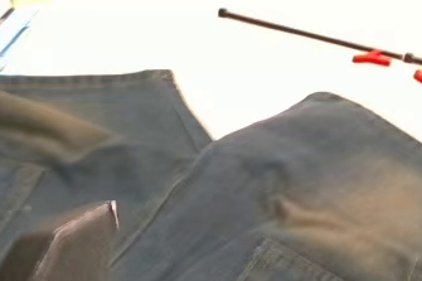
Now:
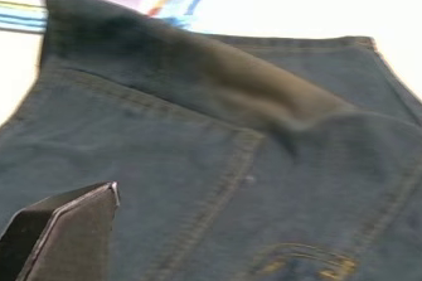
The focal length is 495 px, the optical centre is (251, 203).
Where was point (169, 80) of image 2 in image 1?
out of view
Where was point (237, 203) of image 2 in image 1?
[5, 233]
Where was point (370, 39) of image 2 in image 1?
[169, 72]
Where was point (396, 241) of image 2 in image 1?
[137, 252]
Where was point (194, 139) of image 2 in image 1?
out of view
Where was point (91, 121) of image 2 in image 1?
out of view
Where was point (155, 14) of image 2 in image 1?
out of view
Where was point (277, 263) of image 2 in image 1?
out of view
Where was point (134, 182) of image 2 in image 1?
out of view
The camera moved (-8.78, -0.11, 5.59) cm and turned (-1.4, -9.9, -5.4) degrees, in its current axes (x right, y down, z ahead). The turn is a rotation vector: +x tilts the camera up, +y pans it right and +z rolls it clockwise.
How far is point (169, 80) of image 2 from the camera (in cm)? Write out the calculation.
In image 1: out of view, so can't triangulate
Estimated depth ≈ 32.5 cm
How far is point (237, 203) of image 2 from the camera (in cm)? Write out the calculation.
In image 1: (5, 233)
Lens distortion: small
Corrected for the turn = (5, 233) rotated by (1.4, 9.9, 5.4) degrees = (103, 201)
Parallax in x = 103 − 237 = -134 px
Pixels from centre = 103 − 251 = -148 px
Depth = (focal length × move right − pixels from centre × move ahead) ÷ parallax = (495 × (-8.78) − (-148) × 5.59) ÷ (-134) = (-4346.1 − (-827.32)) ÷ (-134) = -3518.78 ÷ (-134) = 26.3 cm
